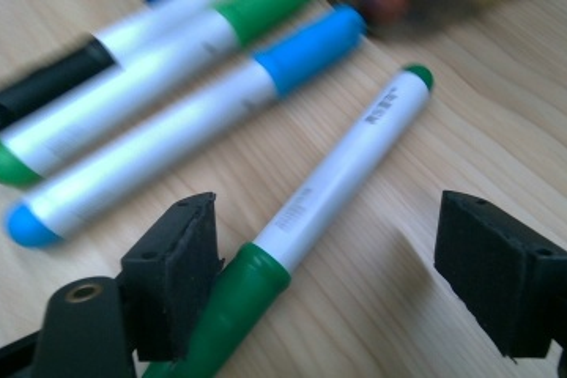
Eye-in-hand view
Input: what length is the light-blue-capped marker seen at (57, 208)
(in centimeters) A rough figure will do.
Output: Maybe 13 centimeters.
